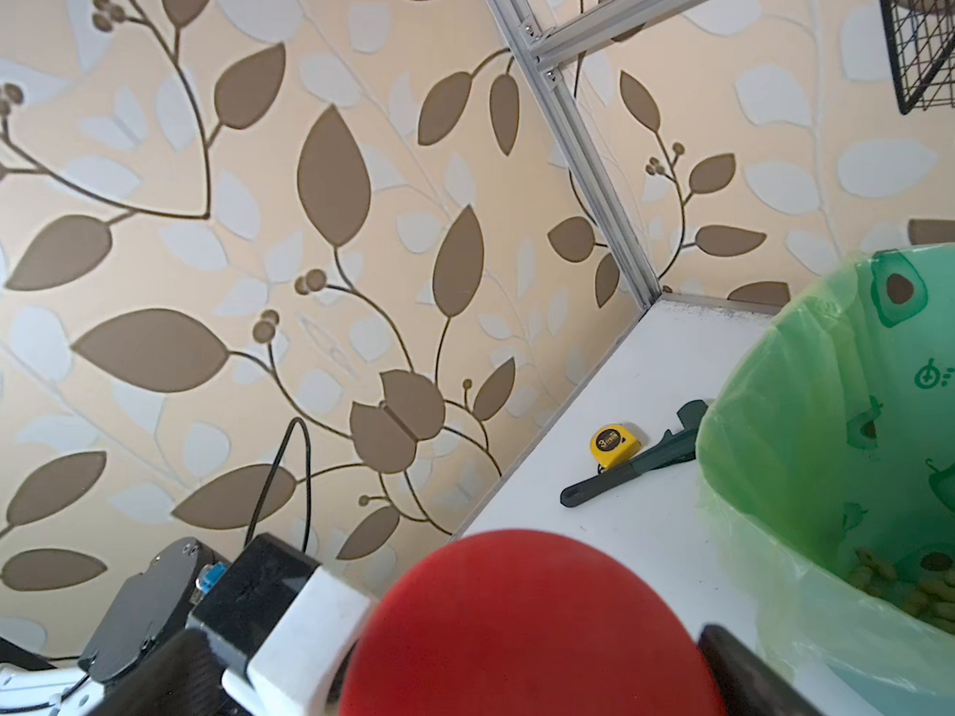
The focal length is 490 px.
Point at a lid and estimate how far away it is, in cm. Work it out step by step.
Pixel: (533, 675)
Edge pixels: (345, 676), (711, 676)
Apparent size = 711 - 345 = 366 px
Real size ≈ 6.1 cm
Distance = focal length × real size / apparent size = 490 × 6.1 / 366 = 8.2 cm
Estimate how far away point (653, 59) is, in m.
0.579
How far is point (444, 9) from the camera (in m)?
0.648
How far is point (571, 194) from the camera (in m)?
0.793
